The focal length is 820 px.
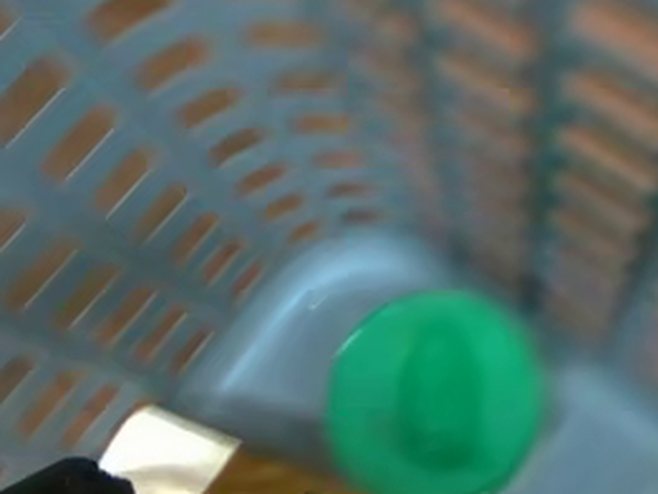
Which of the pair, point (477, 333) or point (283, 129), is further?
point (283, 129)

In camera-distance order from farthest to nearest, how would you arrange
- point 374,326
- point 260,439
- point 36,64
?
point 260,439
point 374,326
point 36,64

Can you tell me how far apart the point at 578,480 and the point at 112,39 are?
22.3 cm

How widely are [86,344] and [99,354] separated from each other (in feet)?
0.035

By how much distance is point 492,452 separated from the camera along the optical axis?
239mm

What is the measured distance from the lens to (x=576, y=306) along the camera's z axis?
273mm

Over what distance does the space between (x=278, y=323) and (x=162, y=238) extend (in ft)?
0.282

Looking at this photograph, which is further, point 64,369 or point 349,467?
point 64,369

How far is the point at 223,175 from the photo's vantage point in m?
0.287

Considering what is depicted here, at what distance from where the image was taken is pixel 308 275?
358 mm

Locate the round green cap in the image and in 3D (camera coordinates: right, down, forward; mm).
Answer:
(434, 394), at (33, 45, 252)

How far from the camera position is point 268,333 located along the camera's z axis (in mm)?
356

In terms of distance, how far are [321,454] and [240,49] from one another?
0.163 m

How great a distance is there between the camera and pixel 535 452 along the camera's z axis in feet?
1.031

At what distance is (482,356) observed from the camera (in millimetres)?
250

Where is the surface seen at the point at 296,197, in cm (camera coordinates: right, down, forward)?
(-1.1, -1.9, 32.2)

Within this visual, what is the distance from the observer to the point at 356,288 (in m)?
0.354

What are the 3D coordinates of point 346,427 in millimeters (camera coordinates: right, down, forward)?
(7, 56, 260)
